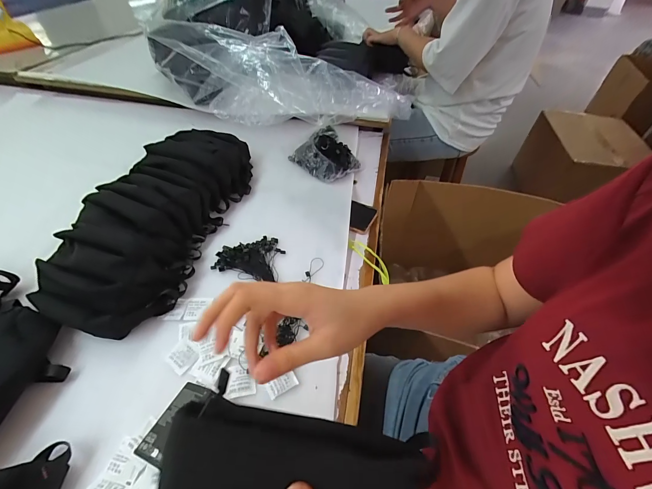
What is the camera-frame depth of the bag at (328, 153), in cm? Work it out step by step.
Edge pixels: (314, 131), (352, 172)
Real span across the line of sight ≈ 13.4 cm
Span in the image = sqrt((352 - 314)^2 + (172 - 131)^2) = 56 px
Focal length ≈ 300 px
Distance from the camera = focal length * real span / span in the image = 300 * 13.4 / 56 = 71.8 cm
